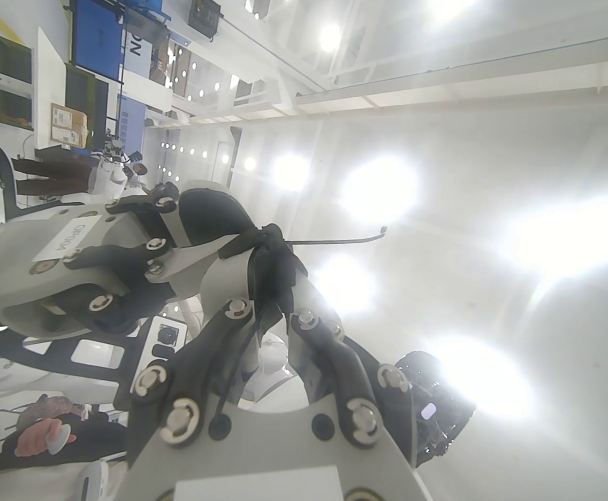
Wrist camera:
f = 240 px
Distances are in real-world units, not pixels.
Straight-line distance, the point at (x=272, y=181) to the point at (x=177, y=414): 4.3 meters.
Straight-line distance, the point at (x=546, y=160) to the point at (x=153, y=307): 2.5 meters.
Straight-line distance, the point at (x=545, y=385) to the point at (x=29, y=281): 2.5 meters.
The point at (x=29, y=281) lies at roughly 0.1 meters from the camera.
